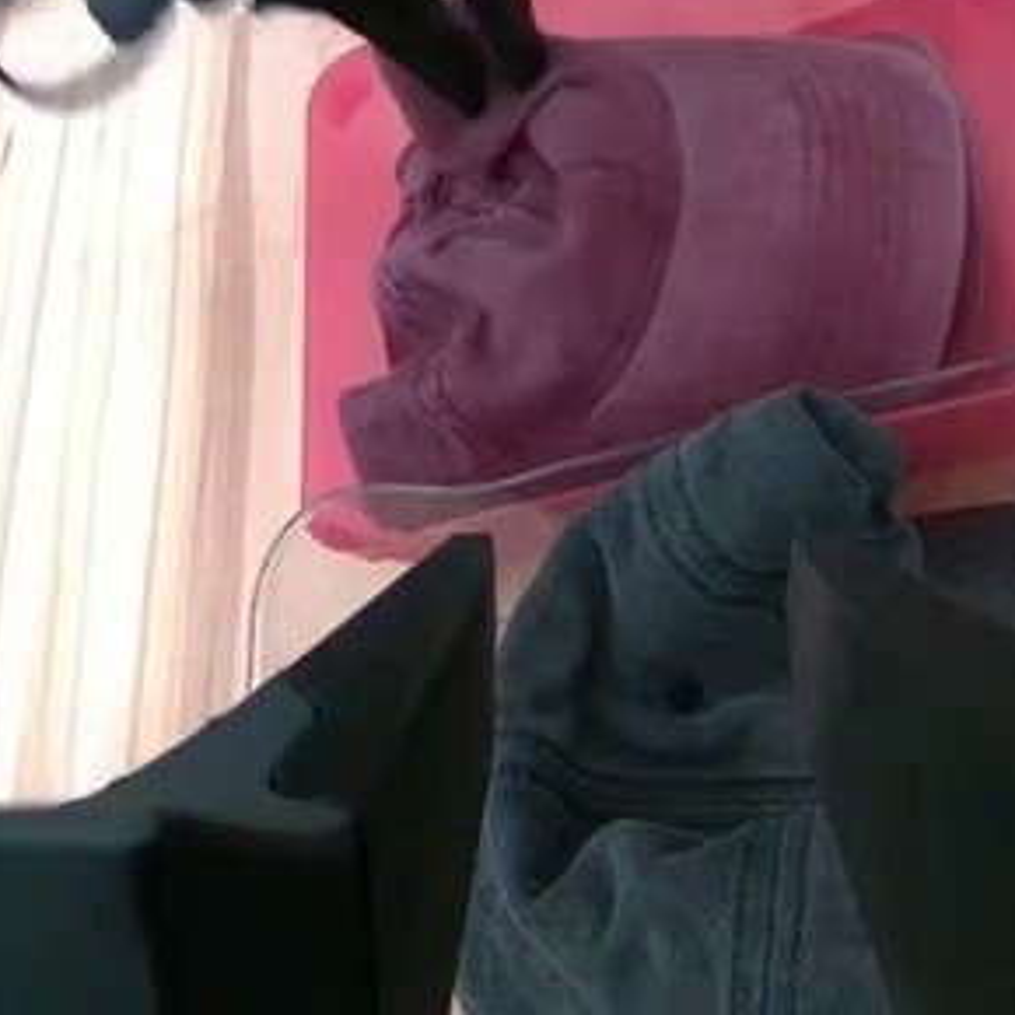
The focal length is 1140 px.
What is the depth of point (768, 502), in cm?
24.0
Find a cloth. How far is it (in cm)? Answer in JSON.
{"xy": [663, 904], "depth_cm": 21.0}
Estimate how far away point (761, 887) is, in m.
0.205
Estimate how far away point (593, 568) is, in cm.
26.0
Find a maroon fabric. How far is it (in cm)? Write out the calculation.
Position in the image: (687, 225)
Opposite edges: (375, 289), (967, 180)
Span in pixels = sqrt((967 - 375)^2 + (289 - 180)^2) = 602 px
True span ≈ 17.3 cm
Distance = focal length * true span / span in pixels = 1140 * 17.3 / 602 = 32.8 cm
